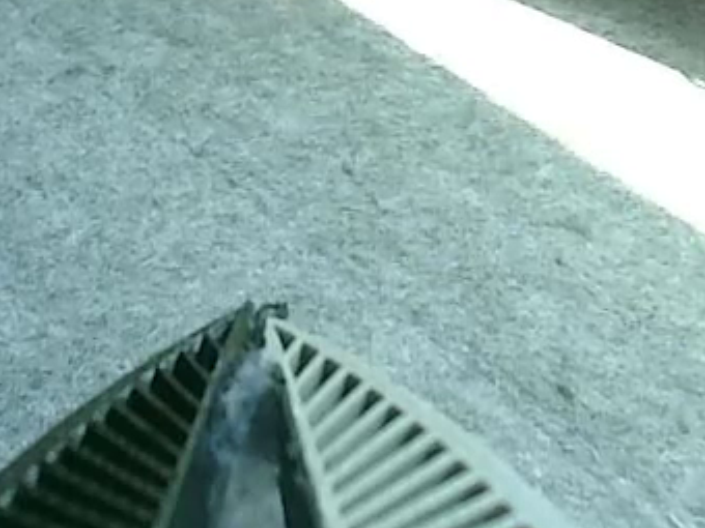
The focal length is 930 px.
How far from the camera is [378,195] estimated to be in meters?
0.298

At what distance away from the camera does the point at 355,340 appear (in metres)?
0.257

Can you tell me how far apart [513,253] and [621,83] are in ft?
0.352

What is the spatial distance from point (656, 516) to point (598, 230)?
9.6cm

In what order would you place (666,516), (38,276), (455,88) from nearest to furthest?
(666,516) < (38,276) < (455,88)

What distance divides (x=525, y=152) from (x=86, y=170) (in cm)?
14.7

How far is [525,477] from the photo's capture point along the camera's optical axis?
235mm

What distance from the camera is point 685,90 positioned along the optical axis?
35.5 centimetres

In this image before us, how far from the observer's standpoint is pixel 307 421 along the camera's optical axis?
113mm

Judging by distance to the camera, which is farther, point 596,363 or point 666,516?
point 596,363

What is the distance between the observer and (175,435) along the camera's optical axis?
11.1 cm

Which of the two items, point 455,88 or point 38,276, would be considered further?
point 455,88

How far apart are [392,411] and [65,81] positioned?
24.6 cm

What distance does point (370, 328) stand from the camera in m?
0.261

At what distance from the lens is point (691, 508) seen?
0.235 meters

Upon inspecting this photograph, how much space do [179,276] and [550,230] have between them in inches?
4.55

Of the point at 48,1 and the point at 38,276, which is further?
the point at 48,1

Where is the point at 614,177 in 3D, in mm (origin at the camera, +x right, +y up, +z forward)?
(87, 29, 317)

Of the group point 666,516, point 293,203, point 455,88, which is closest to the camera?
point 666,516

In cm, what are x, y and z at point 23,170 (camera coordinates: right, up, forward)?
(-10.3, 2.9, 28.8)

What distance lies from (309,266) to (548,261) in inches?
2.84

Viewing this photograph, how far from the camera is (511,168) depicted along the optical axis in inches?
12.35

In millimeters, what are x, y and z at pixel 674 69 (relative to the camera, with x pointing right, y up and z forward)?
(124, 75, 365)
